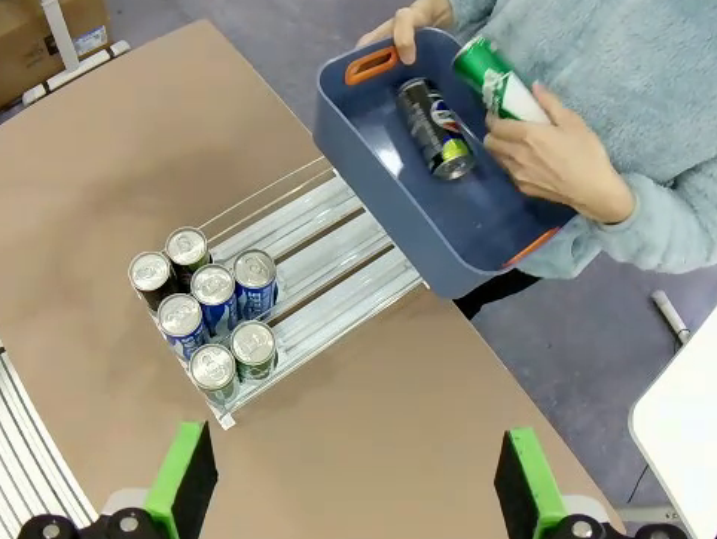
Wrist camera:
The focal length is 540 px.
What's the distance from my viewpoint to pixel x=417, y=166, in meters?
~0.658 meters
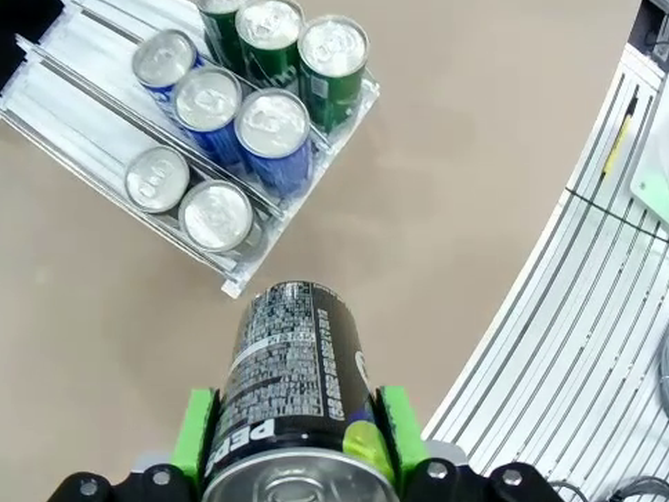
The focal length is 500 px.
What's the distance from my viewpoint to the rack at pixel x=38, y=93, in meters?
~0.478 meters
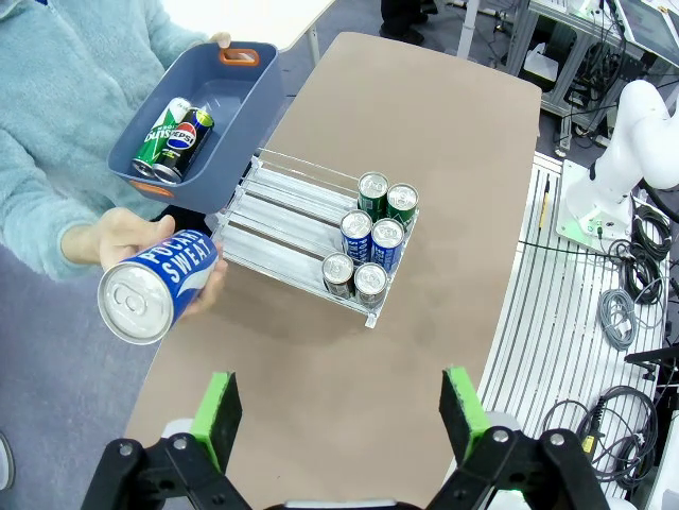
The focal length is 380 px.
What's the distance from my viewpoint to pixel x=283, y=469, in meters?
~0.607 meters
